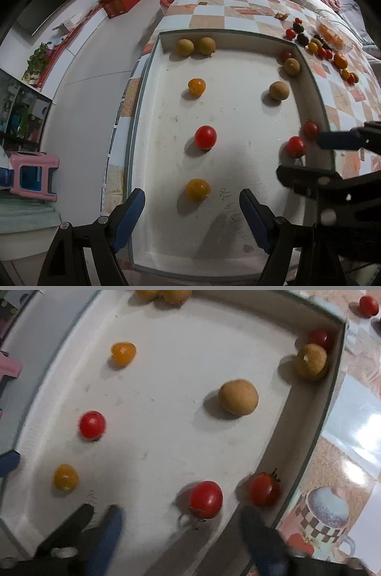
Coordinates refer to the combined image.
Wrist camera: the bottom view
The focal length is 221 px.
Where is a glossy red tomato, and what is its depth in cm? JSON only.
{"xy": [206, 499], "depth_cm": 13.0}
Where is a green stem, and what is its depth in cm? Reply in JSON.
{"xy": [274, 476], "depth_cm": 13.2}
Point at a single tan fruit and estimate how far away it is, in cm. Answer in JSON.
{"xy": [238, 397], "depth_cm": 12.9}
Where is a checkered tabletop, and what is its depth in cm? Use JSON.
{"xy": [361, 423], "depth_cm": 13.1}
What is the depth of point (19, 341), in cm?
102.6
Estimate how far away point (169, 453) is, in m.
0.158
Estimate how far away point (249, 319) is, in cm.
15.4
